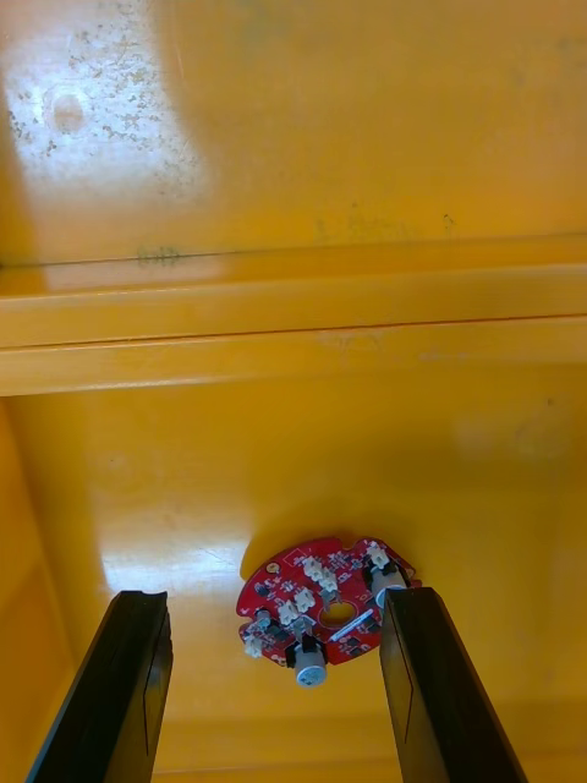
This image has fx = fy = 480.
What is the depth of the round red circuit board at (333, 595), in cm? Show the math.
Physical span ~ 9.4 cm
Endpoints: (246, 653), (398, 554)
Span in pixels = sqrt((398 - 246)**2 + (653 - 554)**2) = 181 px
Depth = focal length * physical span / span in pixels = 480 * 9.4 / 181 = 24.9 cm
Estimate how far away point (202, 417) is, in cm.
22.1
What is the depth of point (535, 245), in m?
0.19
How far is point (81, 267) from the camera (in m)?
0.20
